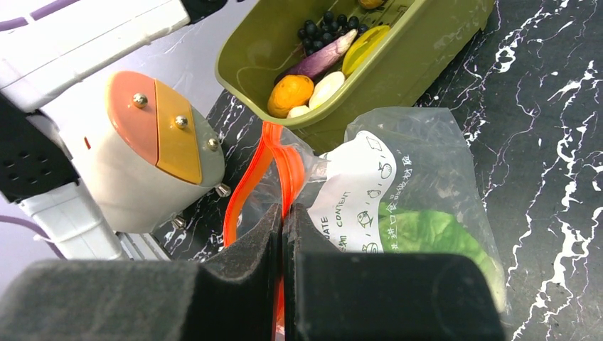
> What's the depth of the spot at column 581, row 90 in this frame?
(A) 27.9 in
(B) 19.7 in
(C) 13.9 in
(C)
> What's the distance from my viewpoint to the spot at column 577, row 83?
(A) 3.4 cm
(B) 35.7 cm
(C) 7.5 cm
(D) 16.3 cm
(B)
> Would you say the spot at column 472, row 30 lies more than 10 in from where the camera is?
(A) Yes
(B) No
(A)
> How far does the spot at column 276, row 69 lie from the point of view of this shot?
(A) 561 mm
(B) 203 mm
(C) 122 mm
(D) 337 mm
(A)
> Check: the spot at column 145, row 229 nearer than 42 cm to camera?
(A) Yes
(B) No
(B)
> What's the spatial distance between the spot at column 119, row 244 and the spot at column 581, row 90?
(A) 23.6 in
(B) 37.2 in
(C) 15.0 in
(A)
